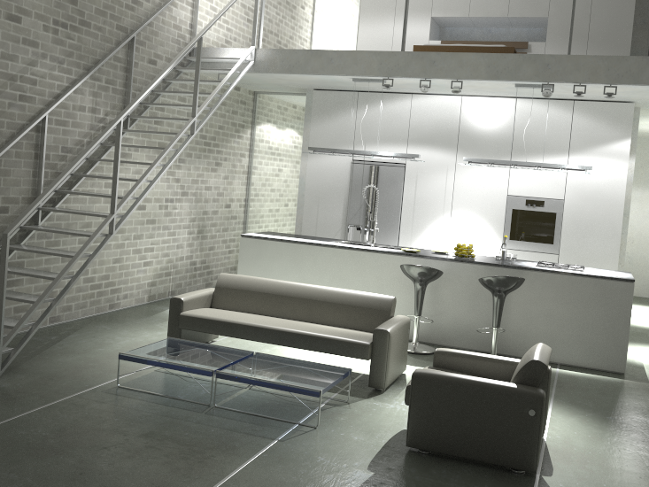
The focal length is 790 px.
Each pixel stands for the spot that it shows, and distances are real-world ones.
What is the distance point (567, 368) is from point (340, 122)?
4635 mm

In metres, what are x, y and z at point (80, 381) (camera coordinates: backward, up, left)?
(-6.11, -1.08, 1.92)

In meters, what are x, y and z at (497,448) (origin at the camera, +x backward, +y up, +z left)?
(-5.07, -1.28, -1.08)

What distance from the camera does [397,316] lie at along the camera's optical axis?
724cm

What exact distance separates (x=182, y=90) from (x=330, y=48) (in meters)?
4.84

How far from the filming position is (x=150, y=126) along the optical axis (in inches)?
368

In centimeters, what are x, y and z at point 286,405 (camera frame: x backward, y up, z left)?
(-603, -123, 29)

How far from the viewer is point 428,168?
10.7 meters

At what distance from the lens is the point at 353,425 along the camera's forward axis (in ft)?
18.7

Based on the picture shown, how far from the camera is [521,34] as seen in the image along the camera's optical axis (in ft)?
42.7

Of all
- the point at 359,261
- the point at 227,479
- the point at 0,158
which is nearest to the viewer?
the point at 227,479

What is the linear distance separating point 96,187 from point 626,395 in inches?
224

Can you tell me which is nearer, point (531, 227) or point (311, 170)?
point (531, 227)

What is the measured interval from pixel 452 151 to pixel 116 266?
465 cm

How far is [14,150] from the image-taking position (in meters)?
7.12

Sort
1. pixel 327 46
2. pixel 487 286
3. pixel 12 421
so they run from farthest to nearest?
1. pixel 327 46
2. pixel 487 286
3. pixel 12 421

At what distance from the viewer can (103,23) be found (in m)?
8.18

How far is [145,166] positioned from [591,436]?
19.0ft

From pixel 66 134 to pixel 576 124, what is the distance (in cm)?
623

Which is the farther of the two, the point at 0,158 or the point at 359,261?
the point at 359,261

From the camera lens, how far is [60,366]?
6.49 metres

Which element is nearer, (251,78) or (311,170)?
(251,78)

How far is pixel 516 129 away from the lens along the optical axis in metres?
10.3
